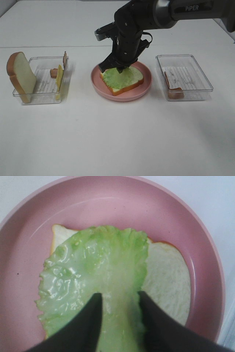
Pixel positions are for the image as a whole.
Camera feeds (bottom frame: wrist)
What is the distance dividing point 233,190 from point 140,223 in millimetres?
120

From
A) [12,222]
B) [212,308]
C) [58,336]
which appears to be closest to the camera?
[58,336]

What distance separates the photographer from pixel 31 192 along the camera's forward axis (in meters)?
0.200

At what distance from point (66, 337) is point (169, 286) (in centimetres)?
13.6

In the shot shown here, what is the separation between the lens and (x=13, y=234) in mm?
193

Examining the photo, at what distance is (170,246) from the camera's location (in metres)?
0.206

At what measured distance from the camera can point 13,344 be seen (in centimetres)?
19.5

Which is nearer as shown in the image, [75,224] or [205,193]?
[75,224]

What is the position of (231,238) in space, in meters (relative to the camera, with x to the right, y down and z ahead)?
(0.125, -0.030, 0.244)

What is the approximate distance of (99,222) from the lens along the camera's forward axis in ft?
0.690

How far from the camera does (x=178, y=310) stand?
0.200 meters

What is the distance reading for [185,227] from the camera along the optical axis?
0.216 metres

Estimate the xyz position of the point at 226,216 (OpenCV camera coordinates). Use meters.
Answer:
(0.121, -0.054, 0.245)

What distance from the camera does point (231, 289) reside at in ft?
0.793

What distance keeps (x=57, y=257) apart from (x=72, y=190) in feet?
0.287
